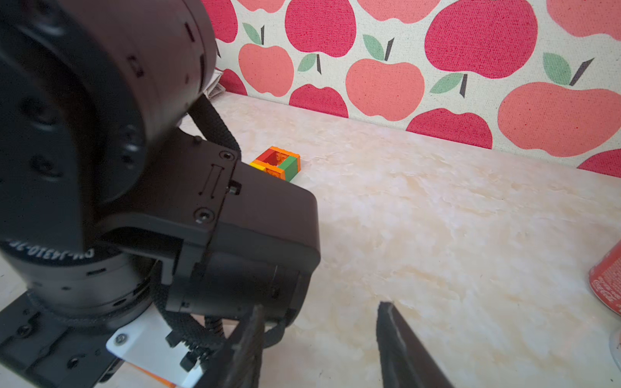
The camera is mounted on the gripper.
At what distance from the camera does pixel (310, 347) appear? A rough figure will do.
About 27 cm from the camera.
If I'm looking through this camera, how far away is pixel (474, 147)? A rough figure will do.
That's 54 cm.
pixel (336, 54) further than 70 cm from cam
no
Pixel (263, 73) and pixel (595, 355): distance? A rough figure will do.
I get 77 cm.
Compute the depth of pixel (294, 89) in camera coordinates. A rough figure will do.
69 cm or so.
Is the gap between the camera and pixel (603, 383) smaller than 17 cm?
no
